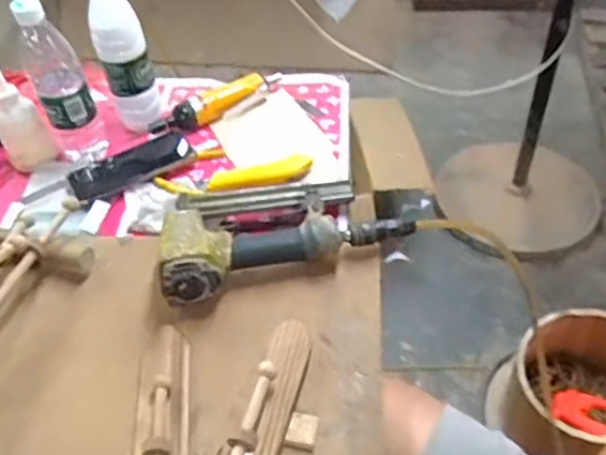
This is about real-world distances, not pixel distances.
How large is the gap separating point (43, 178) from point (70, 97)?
0.421ft

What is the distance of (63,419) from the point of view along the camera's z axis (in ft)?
1.99

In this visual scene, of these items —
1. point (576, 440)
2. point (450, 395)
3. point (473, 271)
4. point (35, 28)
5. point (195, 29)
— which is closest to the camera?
point (35, 28)

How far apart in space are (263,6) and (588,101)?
0.93m

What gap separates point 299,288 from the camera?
68.4 cm

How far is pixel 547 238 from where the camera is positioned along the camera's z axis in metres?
1.43

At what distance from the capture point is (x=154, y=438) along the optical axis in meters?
0.55

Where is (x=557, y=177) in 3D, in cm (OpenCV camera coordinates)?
(58.9, -11.7, 147.3)

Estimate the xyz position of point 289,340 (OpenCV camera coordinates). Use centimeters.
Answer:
(-1.3, 11.0, 61.8)

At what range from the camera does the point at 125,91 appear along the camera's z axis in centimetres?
82.7

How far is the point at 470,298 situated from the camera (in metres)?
1.40

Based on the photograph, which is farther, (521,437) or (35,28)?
(521,437)

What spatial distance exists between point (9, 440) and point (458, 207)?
3.599ft

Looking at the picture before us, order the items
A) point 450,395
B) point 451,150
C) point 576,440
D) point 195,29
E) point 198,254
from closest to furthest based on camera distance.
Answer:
1. point 198,254
2. point 576,440
3. point 450,395
4. point 451,150
5. point 195,29

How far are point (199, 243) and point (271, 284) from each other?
0.320 ft

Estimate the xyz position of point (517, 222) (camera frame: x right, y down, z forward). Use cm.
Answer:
(48.4, -1.2, 143.4)

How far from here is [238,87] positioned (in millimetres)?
891

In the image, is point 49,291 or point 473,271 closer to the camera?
point 49,291

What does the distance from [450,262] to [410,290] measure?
11.0cm

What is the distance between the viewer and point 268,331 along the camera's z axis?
0.65 metres

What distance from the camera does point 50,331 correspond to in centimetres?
66.6

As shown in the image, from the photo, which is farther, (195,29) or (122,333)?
(195,29)

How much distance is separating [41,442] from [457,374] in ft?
2.87
